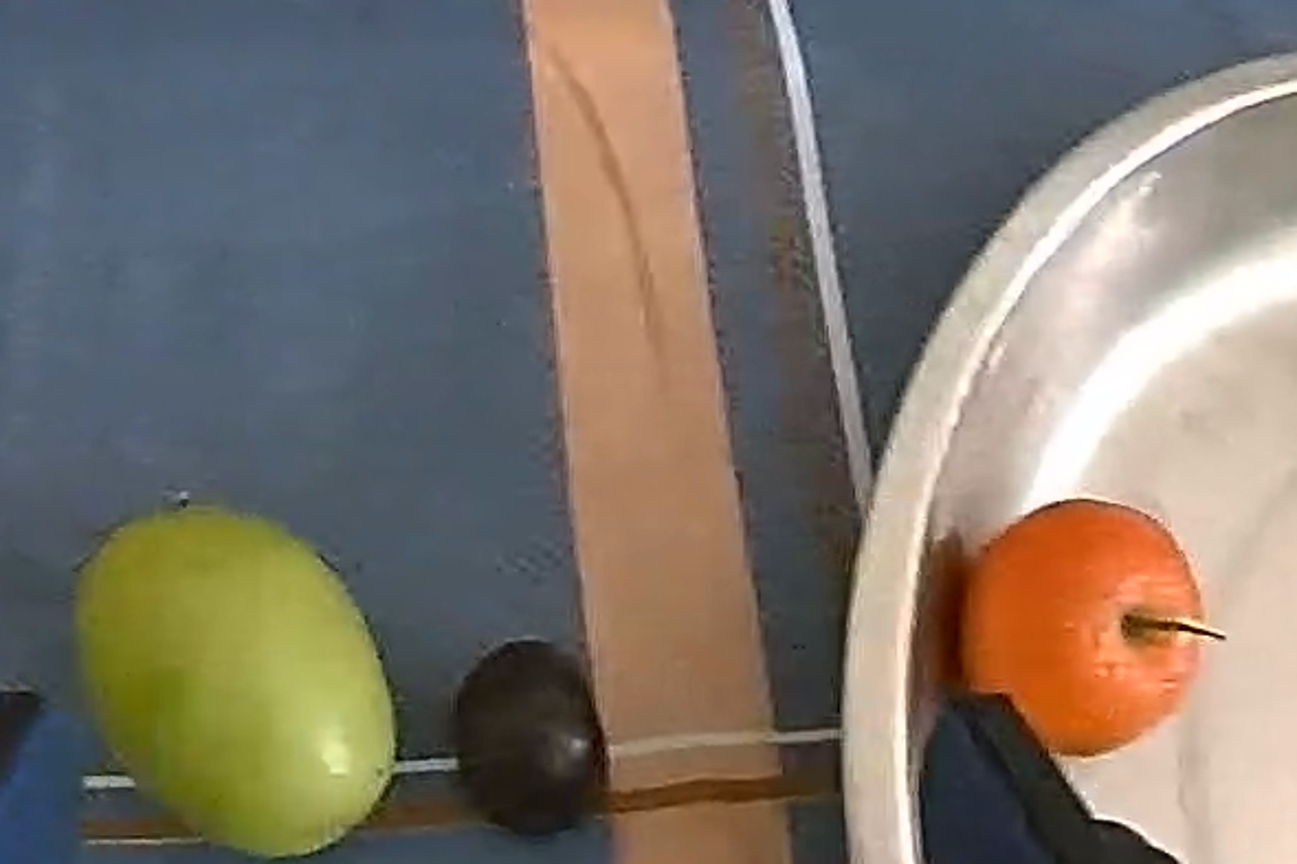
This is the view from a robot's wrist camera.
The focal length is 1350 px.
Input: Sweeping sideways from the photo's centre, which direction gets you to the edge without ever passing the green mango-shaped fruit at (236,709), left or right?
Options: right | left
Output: right
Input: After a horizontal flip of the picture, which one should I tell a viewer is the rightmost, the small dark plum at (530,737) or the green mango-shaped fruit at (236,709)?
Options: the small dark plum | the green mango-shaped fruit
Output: the green mango-shaped fruit
